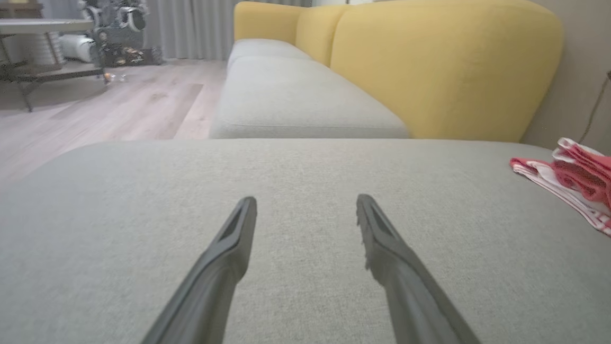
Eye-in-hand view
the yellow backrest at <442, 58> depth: 0.691 m
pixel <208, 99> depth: 1.926 m
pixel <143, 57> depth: 2.781 m
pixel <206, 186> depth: 0.323 m
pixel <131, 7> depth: 2.679 m
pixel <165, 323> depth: 0.055 m
